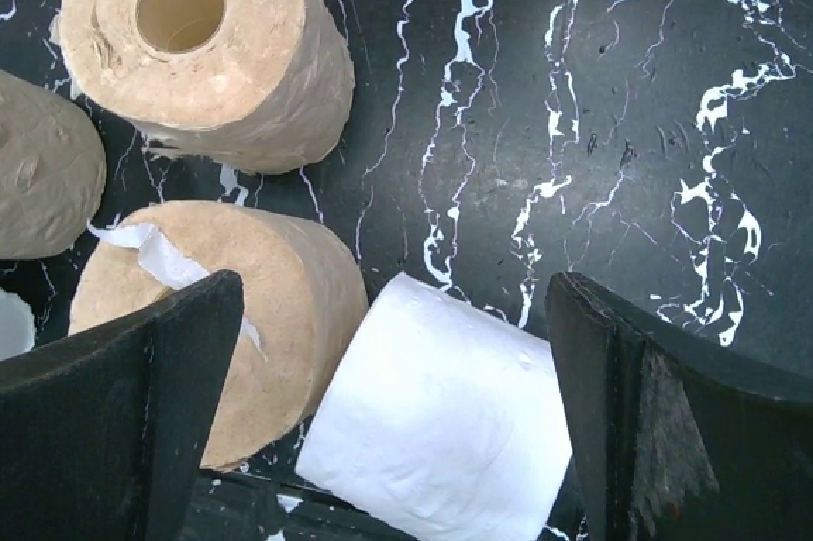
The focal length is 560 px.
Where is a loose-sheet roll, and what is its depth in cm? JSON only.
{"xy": [437, 433], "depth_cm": 22.0}
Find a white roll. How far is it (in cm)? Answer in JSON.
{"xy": [2, 316], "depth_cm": 31.1}
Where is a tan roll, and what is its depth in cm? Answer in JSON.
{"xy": [195, 30], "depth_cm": 26.8}
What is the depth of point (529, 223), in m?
0.323
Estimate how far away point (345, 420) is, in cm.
22.3
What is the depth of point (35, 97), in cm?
30.2
